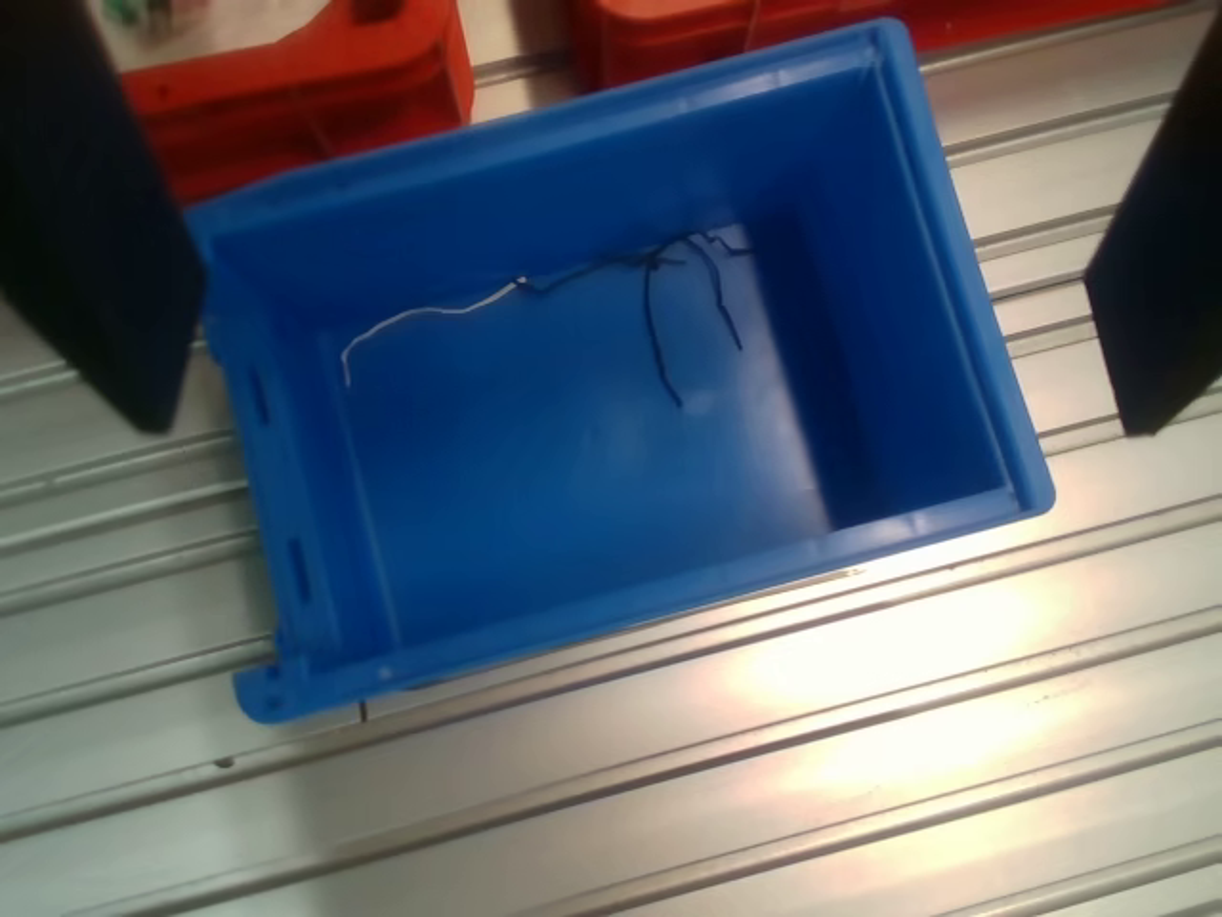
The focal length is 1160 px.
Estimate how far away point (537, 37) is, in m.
0.472
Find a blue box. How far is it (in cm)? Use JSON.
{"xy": [613, 363], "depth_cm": 44.9}
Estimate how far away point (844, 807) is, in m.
0.427
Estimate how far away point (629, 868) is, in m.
0.423
